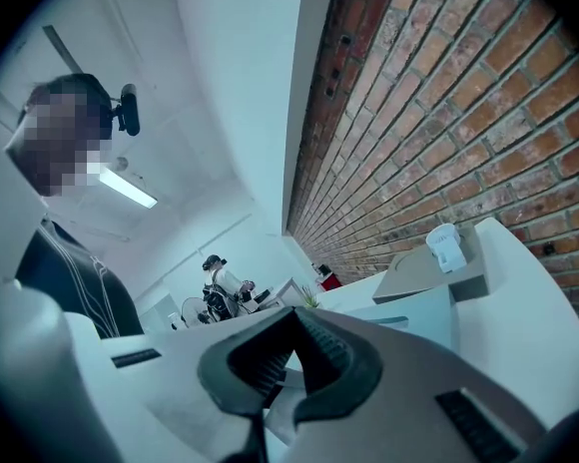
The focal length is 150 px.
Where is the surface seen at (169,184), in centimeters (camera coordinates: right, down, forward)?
(-205.8, -78.7, 213.8)

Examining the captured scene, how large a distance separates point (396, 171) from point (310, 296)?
1.690 ft

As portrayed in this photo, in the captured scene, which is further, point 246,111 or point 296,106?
point 246,111

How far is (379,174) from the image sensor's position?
1.510ft

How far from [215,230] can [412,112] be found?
3.017m

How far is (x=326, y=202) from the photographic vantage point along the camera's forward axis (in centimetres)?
90.7

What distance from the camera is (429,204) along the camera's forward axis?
347 millimetres

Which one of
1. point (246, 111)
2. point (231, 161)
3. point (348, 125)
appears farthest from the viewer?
point (231, 161)

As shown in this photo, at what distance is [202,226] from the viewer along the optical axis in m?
2.714

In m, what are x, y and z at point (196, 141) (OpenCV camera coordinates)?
(-1.350, -1.275, 1.776)

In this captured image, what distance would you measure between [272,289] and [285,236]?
34.69 inches

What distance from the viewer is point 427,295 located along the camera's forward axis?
0.168 metres

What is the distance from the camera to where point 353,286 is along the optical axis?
533mm

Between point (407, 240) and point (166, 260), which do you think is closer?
point (407, 240)

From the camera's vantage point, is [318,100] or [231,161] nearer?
[318,100]

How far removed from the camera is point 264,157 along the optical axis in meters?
0.980

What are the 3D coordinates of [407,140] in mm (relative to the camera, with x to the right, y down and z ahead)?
(320, -249, 302)

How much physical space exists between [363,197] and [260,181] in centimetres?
117.5

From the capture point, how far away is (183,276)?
99.01 inches

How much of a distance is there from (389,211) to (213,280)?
5.827 ft

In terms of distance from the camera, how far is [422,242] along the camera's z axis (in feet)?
1.439

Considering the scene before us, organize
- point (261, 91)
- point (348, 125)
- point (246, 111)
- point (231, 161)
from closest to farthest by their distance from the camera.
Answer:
point (348, 125)
point (261, 91)
point (246, 111)
point (231, 161)

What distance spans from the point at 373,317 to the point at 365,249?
0.665 m
